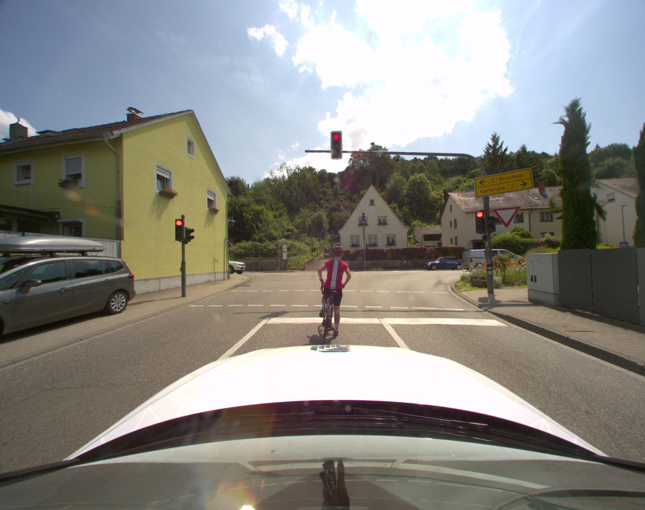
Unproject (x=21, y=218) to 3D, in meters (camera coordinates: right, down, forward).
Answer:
(-11.93, -1.35, 9.41)

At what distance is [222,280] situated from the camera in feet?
52.2

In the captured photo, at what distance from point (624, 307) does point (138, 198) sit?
1509 centimetres

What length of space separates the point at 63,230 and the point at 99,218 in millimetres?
1925

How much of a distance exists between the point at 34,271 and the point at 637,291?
1185cm

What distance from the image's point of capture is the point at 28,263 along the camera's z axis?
5053 mm

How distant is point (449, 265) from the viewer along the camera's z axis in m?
24.7

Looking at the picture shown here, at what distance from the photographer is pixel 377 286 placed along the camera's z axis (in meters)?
11.5

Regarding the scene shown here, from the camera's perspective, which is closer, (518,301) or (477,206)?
(518,301)

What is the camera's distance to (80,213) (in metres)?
9.81

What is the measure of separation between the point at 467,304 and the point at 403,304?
6.49 ft

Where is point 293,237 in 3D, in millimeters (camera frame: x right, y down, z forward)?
(-6244, -2948, 44966)

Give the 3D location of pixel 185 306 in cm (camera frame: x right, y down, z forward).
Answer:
(-471, 174, 805)

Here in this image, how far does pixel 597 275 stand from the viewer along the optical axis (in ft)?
17.2

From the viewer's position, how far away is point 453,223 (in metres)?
38.3

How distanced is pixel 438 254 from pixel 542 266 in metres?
23.0

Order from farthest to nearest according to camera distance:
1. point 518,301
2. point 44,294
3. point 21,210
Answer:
point 21,210, point 518,301, point 44,294

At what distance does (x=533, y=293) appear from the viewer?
7205 mm

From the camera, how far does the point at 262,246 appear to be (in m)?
34.0

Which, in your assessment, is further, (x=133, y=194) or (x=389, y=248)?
(x=389, y=248)

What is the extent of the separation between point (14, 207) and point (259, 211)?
34441 mm

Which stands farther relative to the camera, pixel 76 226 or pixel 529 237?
pixel 529 237

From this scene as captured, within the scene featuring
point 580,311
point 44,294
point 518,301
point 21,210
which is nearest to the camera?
point 44,294
